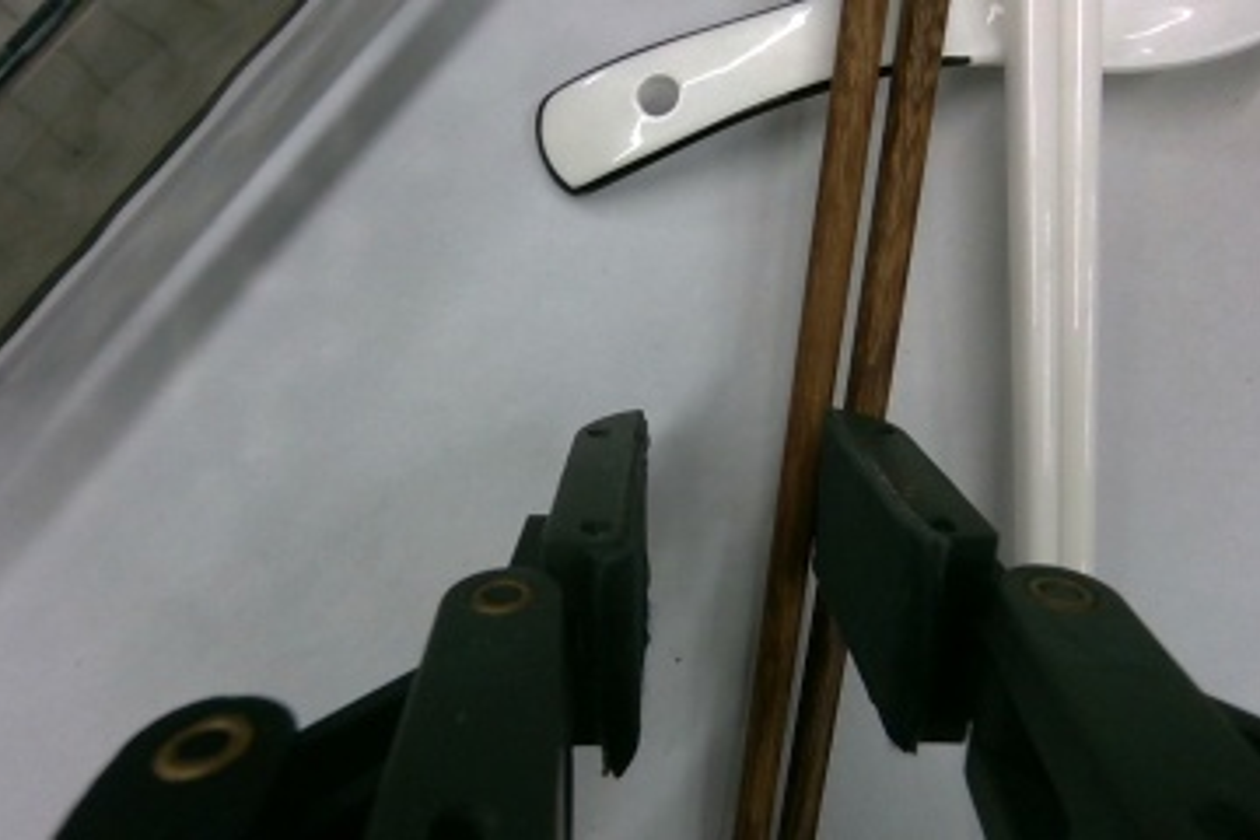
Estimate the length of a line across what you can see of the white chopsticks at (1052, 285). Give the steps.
True span ≈ 1.2 cm
Edges: (1013, 285), (1093, 285)
Apparent span = 1093 - 1013 = 80 px
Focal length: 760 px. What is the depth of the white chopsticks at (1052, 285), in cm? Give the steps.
Depth = focal length · true span / apparent span = 760 · 1.2 / 80 = 11.4 cm
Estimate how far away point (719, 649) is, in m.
0.12
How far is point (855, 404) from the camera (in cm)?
10.5
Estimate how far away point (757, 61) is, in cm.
11.6
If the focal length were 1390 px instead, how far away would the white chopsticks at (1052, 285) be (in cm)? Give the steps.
Depth = focal length · true span / apparent span = 1390 · 1.2 / 80 = 20.9 cm
